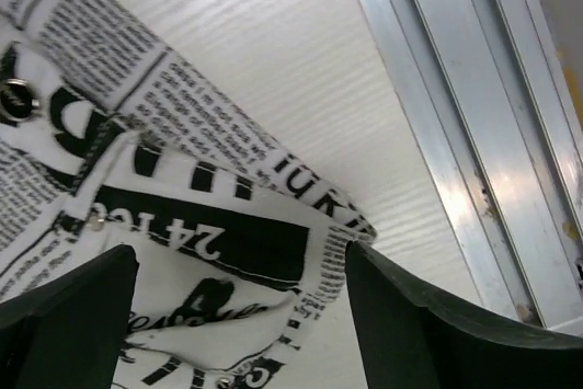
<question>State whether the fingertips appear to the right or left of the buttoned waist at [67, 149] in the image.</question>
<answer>right</answer>
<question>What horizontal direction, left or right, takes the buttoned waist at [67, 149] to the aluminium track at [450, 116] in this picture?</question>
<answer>right</answer>
